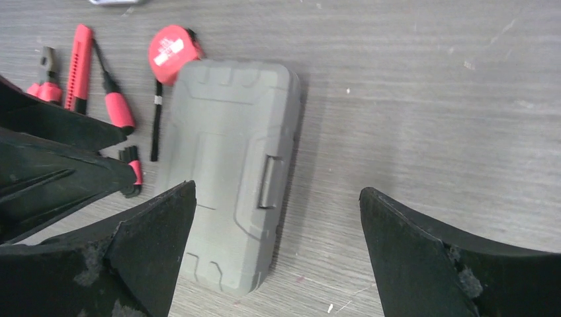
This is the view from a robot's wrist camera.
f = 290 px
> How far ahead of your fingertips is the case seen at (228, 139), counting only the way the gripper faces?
8.7 cm
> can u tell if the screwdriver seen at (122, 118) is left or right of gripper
left
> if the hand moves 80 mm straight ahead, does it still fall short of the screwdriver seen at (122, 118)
yes
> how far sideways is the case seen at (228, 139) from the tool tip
left by 4.3 cm
